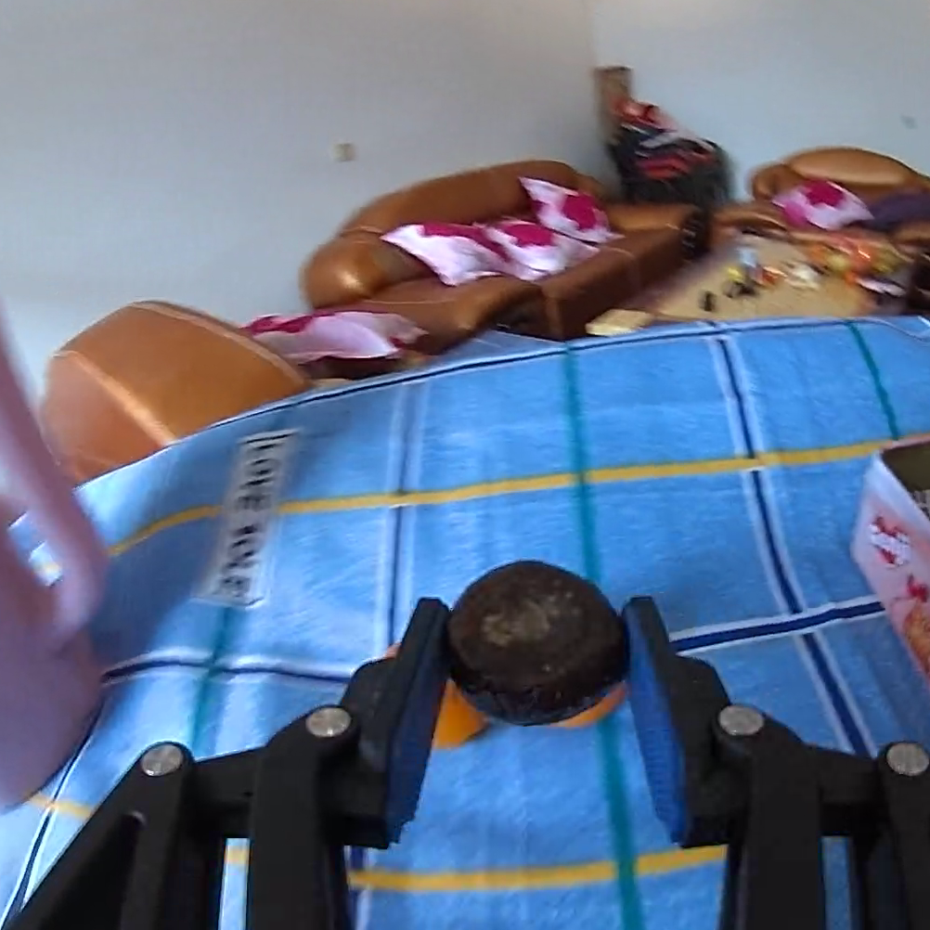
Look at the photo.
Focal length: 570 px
(1) To pick up the dark round fruit located at column 537, row 646, how wide is it across? Report lengths in m. A rough figure will do. Digits only.
Solution: 0.04
(2) How much is the distance from the blue checked cloth located at column 687, row 461 to the dark round fruit located at column 537, row 646? Report lengths in m. A rough figure will do. Digits only.
Solution: 0.16
(3) Is the dark round fruit located at column 537, row 646 nearer to the camera than the blue checked cloth, or the other way round?
Solution: dark round fruit
